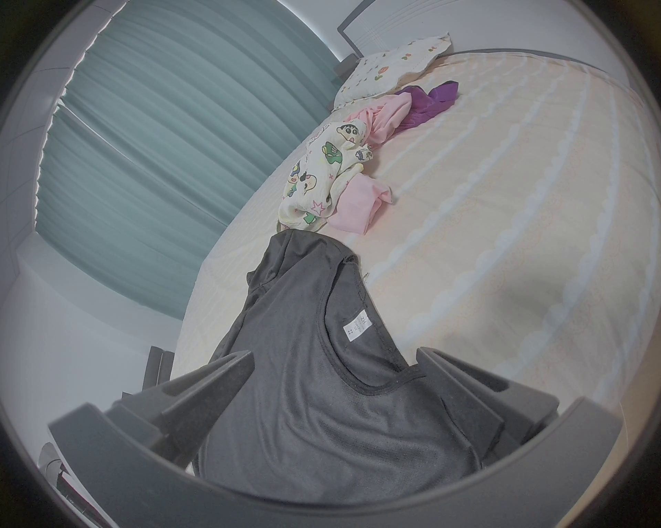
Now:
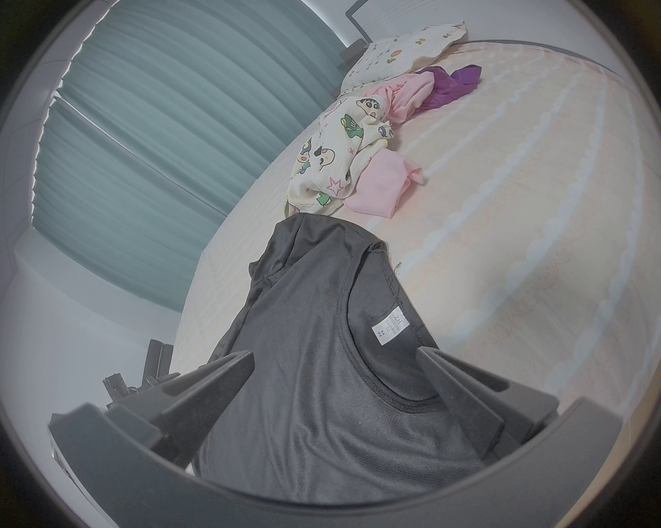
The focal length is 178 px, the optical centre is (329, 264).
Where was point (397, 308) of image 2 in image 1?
[363, 311]
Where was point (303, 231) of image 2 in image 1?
[292, 245]
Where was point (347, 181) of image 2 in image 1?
[327, 203]
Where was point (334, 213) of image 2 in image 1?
[319, 230]
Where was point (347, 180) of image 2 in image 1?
[328, 202]
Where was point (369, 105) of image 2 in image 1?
[348, 131]
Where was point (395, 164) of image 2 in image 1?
[366, 188]
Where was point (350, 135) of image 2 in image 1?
[330, 161]
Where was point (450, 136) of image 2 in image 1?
[422, 156]
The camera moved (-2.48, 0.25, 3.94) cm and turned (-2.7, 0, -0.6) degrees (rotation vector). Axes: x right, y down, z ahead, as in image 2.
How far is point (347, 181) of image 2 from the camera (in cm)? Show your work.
In image 1: (327, 203)
Lens distortion: small
Corrected for the turn = (327, 203) rotated by (2.7, 0, 0.6) degrees = (328, 193)
Disparity in x = 328 − 347 = -19 px
Pixels from centre = 328 − 329 = -1 px
Depth = (focal length × move right − pixels from centre × move ahead) / disparity = (178 × (-2.48) − (-1) × 3.94) / (-19) = (-441.44 − (-3.94)) / (-19) = -437.5 / (-19) = 23.0 cm
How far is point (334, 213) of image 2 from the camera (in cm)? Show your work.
In image 1: (319, 230)
Lens distortion: small
Corrected for the turn = (319, 230) rotated by (2.7, 0, 0.6) degrees = (319, 221)
Disparity in x = 319 − 334 = -15 px
Pixels from centre = 319 − 329 = -10 px
Depth = (focal length × move right − pixels from centre × move ahead) / disparity = (178 × (-2.48) − (-10) × 3.94) / (-15) = (-441.44 − (-39.4)) / (-15) = -402.04 / (-15) = 26.8 cm
